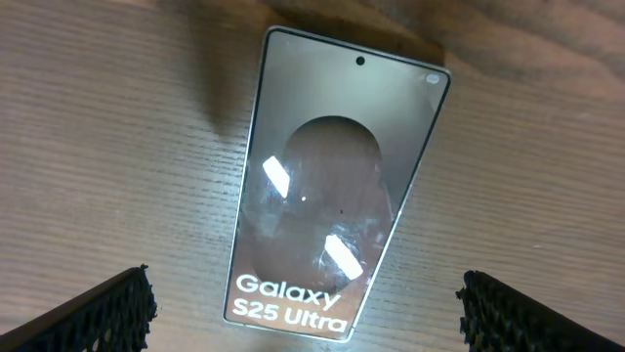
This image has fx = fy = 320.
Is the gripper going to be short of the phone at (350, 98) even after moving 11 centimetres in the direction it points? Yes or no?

no

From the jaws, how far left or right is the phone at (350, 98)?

right 1.6 centimetres

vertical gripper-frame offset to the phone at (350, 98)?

up 4.2 centimetres

